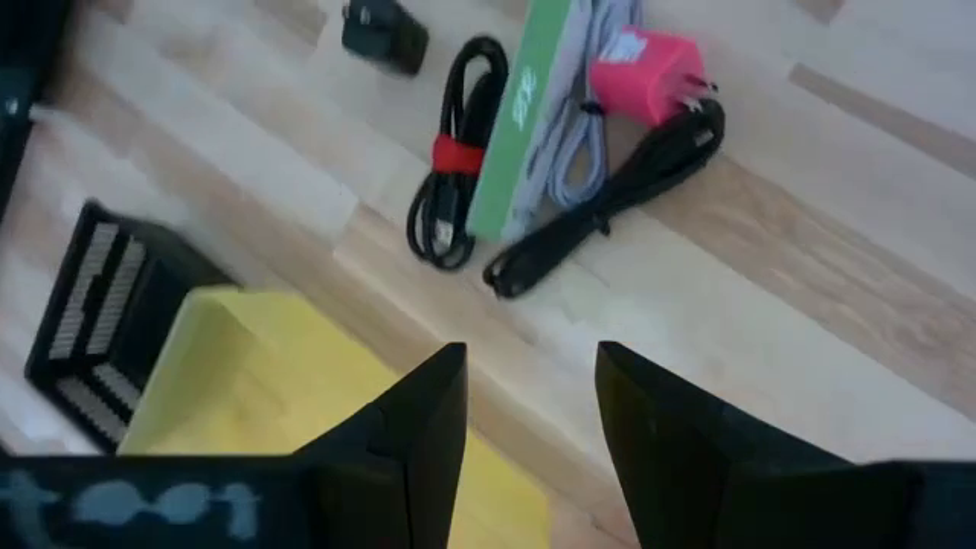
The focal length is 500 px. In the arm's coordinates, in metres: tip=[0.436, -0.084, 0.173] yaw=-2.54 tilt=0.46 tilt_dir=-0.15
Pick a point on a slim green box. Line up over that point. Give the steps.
Slim green box: pixel (532, 99)
Where the gripper would land: (620, 301)
Gap right in the picture: about -0.024 m
Gap up in the picture: about 0.087 m
Picture right, in the arm's axes = (cos(yaw), sin(yaw)) = (cos(-2.54), sin(-2.54)) = (-0.824, -0.566)
Picture up, in the arm's axes = (-sin(yaw), cos(yaw)) = (0.566, -0.824)
Move = gap right * picture right + gap up * picture up = -0.024 * (-0.824, -0.566) + 0.087 * (0.566, -0.824) = (0.069, -0.058) m
Goal = tip + move = (0.436, -0.084) + (0.069, -0.058) = (0.505, -0.142) m
Length of the move = sqrt(0.069^2 + (-0.058)^2) = 0.090 m
Lined up to begin with (within 0.02 m)? 0.090 >= 0.02, so no
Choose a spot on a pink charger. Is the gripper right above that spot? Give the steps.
Pink charger: pixel (645, 77)
Where the gripper would land: (620, 301)
Gap right in the picture: about 0.016 m
Gap up in the picture: about 0.105 m
Picture right, in the arm's axes = (cos(yaw), sin(yaw)) = (cos(-2.54), sin(-2.54)) = (-0.824, -0.566)
Picture up, in the arm's axes = (-sin(yaw), cos(yaw)) = (0.566, -0.824)
Move = gap right * picture right + gap up * picture up = 0.016 * (-0.824, -0.566) + 0.105 * (0.566, -0.824) = (0.046, -0.096) m
Goal = tip + move = (0.436, -0.084) + (0.046, -0.096) = (0.482, -0.180) m
Length of the move = sqrt(0.046^2 + (-0.096)^2) = 0.106 m
Lined up (within 0.02 m)? 0.106 >= 0.02, so no
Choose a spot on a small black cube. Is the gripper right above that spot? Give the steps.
Small black cube: pixel (386, 35)
Where the gripper would land: (620, 301)
Gap right in the picture: about -0.114 m
Gap up in the picture: about 0.143 m
Picture right, in the arm's axes = (cos(yaw), sin(yaw)) = (cos(-2.54), sin(-2.54)) = (-0.824, -0.566)
Picture up, in the arm's axes = (-sin(yaw), cos(yaw)) = (0.566, -0.824)
Move = gap right * picture right + gap up * picture up = -0.114 * (-0.824, -0.566) + 0.143 * (0.566, -0.824) = (0.175, -0.053) m
Goal = tip + move = (0.436, -0.084) + (0.175, -0.053) = (0.611, -0.137) m
Length of the move = sqrt(0.175^2 + (-0.053)^2) = 0.183 m
Lined up (within 0.02 m)? 0.183 >= 0.02, so no
